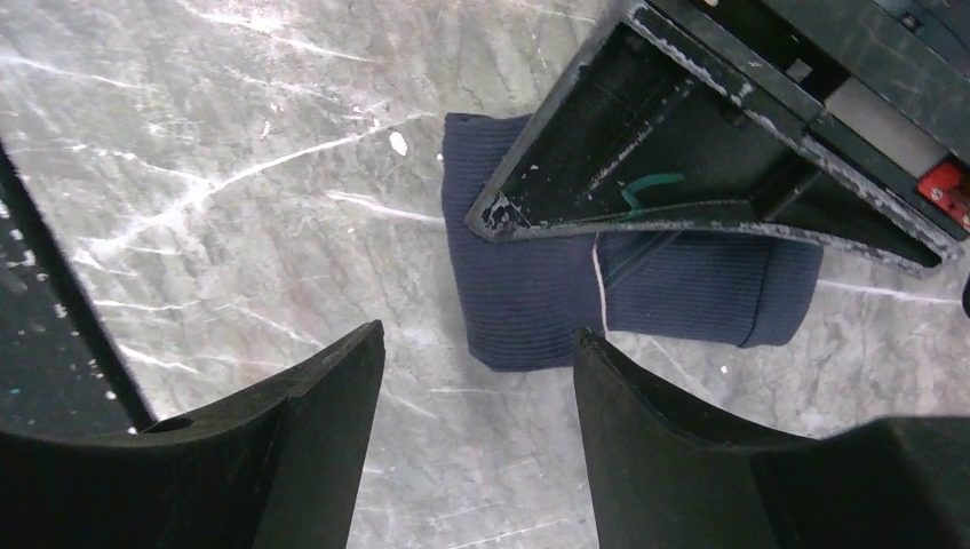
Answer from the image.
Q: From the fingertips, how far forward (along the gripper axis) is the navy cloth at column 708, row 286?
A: 3.7 cm
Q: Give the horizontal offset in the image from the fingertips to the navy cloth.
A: right 8.8 cm
